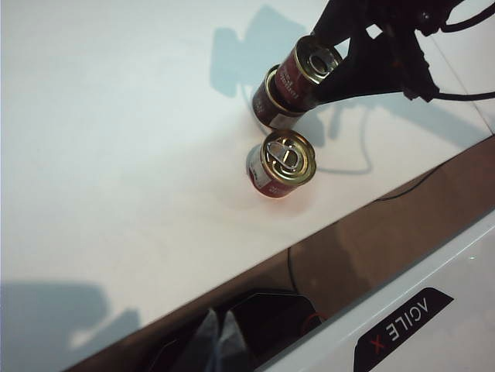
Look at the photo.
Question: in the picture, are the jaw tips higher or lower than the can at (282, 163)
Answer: In the picture, the jaw tips appear lower than the can at (282, 163).

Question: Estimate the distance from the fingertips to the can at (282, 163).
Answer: 218 mm in a straight line.

